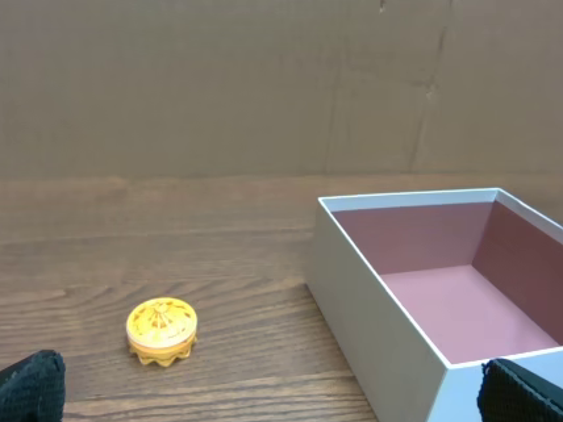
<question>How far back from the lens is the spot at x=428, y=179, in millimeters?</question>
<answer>670 mm from the camera.</answer>
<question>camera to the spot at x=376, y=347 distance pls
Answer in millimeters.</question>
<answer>Roughly 276 mm.</answer>
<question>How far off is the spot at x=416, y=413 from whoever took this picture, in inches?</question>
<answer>I'd estimate 9.3 in.</answer>
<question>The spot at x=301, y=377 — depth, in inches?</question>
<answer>The depth is 12.2 in.</answer>
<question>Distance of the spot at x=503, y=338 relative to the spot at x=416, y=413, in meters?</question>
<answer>They're about 0.170 m apart.</answer>
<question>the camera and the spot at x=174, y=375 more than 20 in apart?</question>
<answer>no</answer>
